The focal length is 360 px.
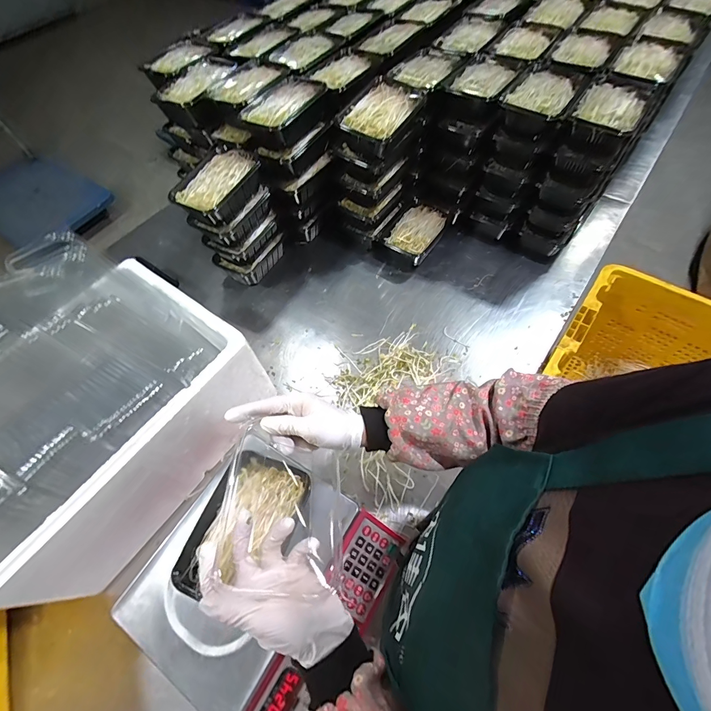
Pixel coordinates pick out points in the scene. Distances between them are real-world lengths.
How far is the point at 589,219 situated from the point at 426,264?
476mm

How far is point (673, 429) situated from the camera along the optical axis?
22.1 cm

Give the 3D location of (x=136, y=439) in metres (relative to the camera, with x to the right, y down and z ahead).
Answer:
(-0.295, 0.113, 0.482)

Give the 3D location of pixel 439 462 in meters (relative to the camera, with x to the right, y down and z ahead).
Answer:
(0.109, 0.140, 0.466)

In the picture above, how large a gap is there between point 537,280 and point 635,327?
0.248 m

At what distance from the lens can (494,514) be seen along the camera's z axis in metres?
0.301

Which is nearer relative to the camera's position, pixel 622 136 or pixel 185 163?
pixel 622 136

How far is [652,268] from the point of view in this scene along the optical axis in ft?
7.291

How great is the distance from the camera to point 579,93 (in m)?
0.686

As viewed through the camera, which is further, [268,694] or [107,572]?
[107,572]

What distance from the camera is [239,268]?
84.8 cm

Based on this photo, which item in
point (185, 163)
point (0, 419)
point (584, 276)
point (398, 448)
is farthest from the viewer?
point (185, 163)

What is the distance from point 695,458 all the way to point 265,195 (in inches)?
32.38

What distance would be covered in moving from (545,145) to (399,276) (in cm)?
39.6

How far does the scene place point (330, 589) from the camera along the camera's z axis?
34.1cm

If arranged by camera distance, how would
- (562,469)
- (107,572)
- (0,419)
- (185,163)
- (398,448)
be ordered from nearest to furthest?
(562,469)
(398,448)
(0,419)
(107,572)
(185,163)

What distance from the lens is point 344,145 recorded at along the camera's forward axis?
2.419 feet

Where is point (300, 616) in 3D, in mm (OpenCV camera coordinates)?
(-47, 223, 305)

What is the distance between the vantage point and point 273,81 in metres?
0.765

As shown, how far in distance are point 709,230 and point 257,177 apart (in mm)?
2613

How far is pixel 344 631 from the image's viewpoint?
319 millimetres

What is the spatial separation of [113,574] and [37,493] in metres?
0.214

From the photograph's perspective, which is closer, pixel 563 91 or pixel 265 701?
pixel 265 701
